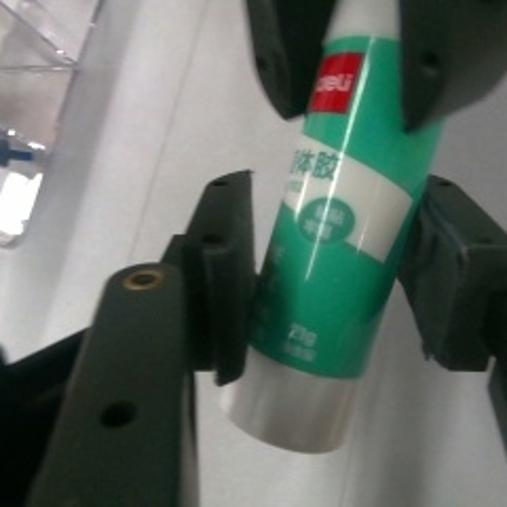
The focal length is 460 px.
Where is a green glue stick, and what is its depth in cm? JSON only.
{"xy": [360, 167], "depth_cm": 7.1}
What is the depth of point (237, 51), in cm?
17.6
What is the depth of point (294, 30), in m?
0.089
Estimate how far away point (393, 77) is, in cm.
7.0
